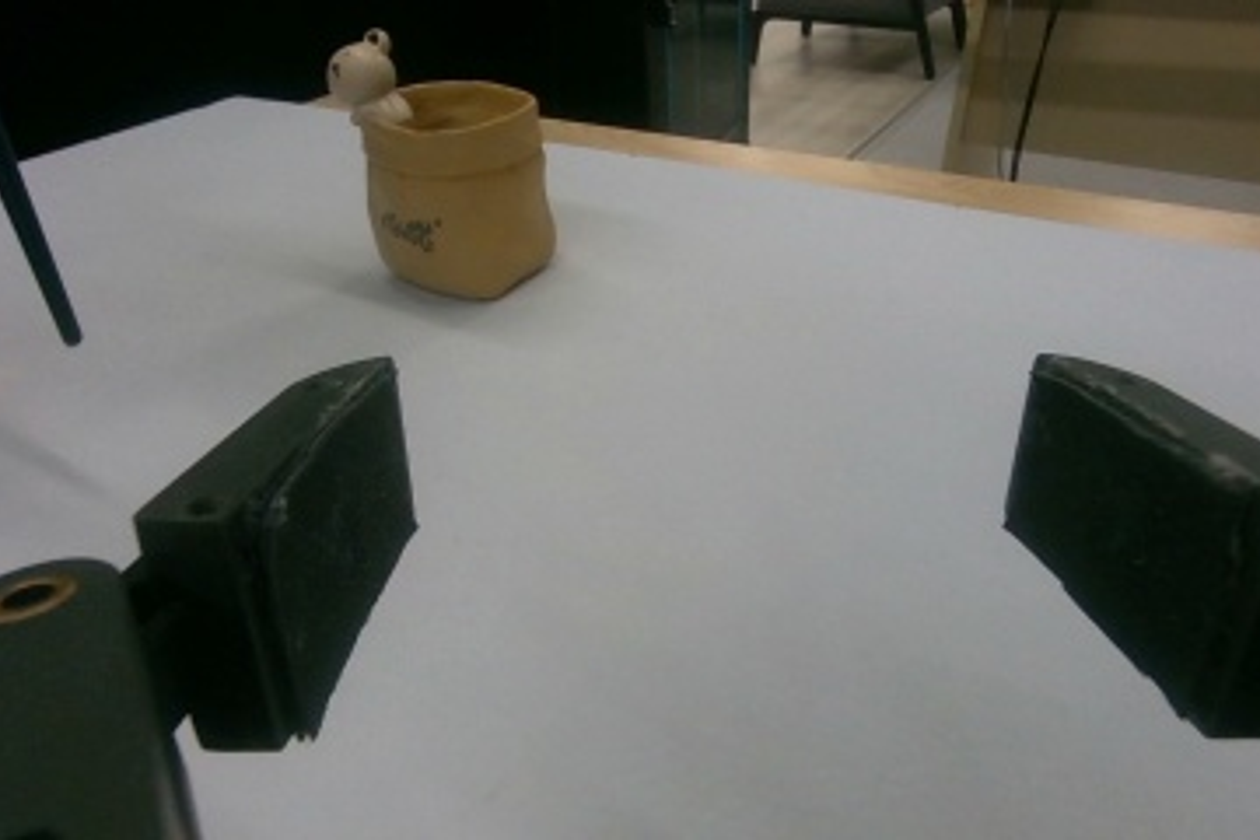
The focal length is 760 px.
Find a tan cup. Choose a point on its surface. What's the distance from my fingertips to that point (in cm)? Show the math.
Where the fingertips would meet: pixel (717, 464), depth ≈ 11.2 cm
Tan cup: pixel (460, 204), depth ≈ 31.6 cm
Forward = object depth - fingertip depth = 31.6 - 11.2 = 20.4 cm
Right of the fingertips ≈ -9.1 cm
Down from the fingertips ≈ -9.6 cm
Straight-line distance = √(forward² + right² + down²) = √(20.4² + (-9.1)² + (-9.6)²) = 24.3 cm
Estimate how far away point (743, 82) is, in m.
2.13
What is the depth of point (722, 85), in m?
2.04
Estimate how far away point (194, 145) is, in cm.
54.7
